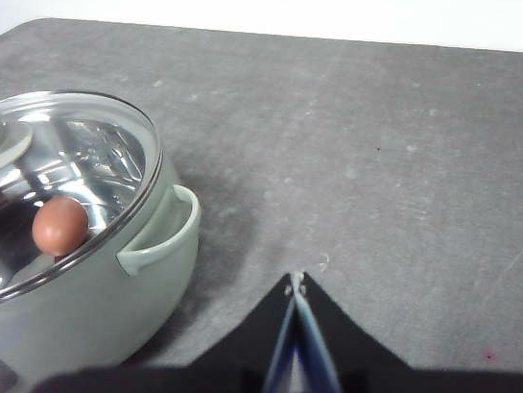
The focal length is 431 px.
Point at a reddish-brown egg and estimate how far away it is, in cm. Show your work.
Position in the image: (61, 225)
Endpoints: (39, 247), (81, 205)
Span in pixels = √((81 - 39)² + (247 - 205)²) = 59 px
True span ≈ 4.9 cm
Distance = focal length × true span / span in pixels = 431 × 4.9 / 59 = 35.8 cm
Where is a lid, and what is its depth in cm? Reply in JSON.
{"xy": [79, 168], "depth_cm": 42.3}
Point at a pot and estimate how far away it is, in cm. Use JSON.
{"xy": [88, 303], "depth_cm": 28.5}
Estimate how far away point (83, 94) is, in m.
0.388
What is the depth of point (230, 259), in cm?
42.7
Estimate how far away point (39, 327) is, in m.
0.271
